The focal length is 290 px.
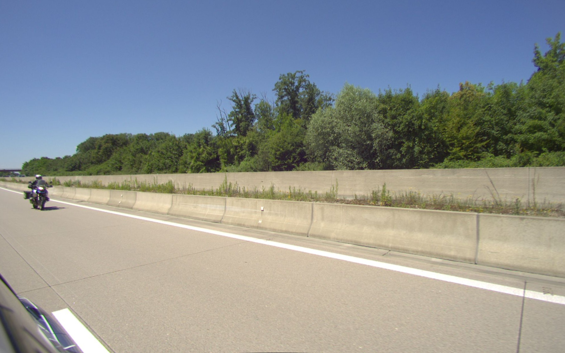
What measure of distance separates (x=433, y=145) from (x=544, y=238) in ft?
82.6

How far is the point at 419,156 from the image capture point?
27642 millimetres

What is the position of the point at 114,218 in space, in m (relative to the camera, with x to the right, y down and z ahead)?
(-6.28, 1.61, 11.29)

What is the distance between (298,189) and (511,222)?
6.49 meters

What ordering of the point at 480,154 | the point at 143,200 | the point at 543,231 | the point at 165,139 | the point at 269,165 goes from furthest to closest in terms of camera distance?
the point at 165,139
the point at 269,165
the point at 480,154
the point at 143,200
the point at 543,231

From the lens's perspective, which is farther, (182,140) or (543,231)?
(182,140)

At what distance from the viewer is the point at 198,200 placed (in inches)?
424

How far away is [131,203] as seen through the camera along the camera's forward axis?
14577 millimetres

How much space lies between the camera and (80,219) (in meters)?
10.8

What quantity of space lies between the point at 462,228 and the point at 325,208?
287 centimetres

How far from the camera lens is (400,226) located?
5.98m

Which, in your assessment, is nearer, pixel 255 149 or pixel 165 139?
pixel 255 149

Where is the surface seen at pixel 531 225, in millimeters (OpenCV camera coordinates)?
(4005, 767, 4647)

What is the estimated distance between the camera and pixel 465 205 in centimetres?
680

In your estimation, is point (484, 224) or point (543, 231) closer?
point (543, 231)

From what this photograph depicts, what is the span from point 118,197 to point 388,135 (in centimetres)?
2336

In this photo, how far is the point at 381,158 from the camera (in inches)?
1147

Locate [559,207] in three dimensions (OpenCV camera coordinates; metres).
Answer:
(5.71, 0.63, 5.95)

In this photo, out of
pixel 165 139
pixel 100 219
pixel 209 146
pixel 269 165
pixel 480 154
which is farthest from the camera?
pixel 165 139

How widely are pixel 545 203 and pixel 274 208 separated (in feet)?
20.0

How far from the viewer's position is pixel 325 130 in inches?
1278

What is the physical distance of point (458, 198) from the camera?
711cm

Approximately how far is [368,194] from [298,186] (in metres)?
2.71
